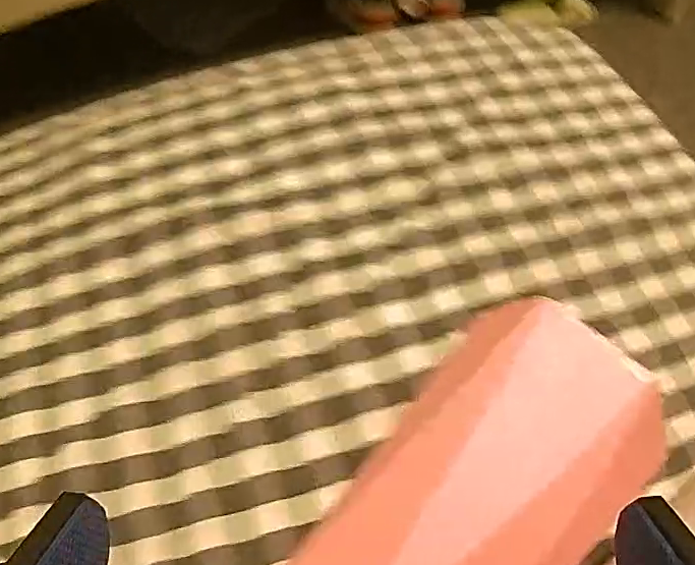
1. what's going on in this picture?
a pink, angular object is in front of the gripper, over a surface covered in a dark and cream checked pattern, with a few blurry things in the background.
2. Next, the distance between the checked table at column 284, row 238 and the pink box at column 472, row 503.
0.139 m
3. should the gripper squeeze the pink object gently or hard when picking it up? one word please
gently
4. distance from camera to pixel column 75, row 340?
0.215 m
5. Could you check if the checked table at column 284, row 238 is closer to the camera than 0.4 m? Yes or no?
yes
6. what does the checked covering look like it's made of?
it looks like it's made of fabric.
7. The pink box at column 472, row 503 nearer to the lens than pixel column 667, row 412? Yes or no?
yes
